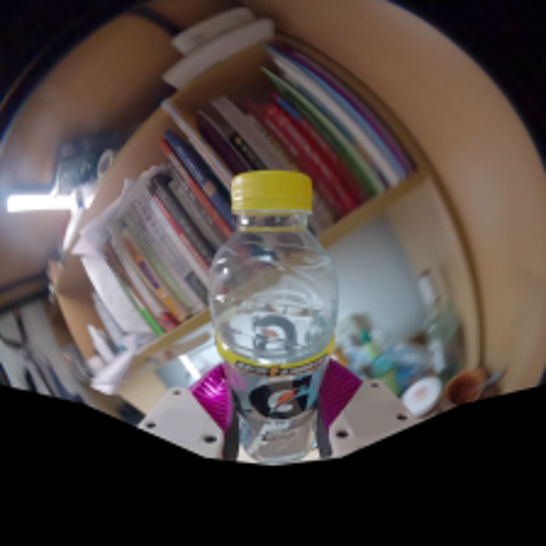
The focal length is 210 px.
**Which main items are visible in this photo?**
Bottle, gripper fingers, books, shelves, lit lamp.

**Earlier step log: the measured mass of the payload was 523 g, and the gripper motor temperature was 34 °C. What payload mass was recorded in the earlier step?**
The recorded payload mass was 523 g.

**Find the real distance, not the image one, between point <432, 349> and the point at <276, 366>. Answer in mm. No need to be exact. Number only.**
418

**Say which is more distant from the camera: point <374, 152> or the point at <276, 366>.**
point <374, 152>

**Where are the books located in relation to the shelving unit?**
The books are on the shelves of the wooden shelving unit.

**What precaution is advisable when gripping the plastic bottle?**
Grip gently to avoid crushing it.

